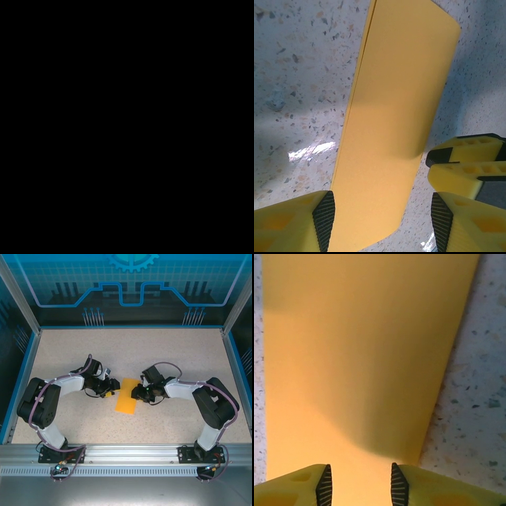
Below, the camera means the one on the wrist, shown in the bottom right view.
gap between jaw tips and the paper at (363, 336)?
about 50 millimeters

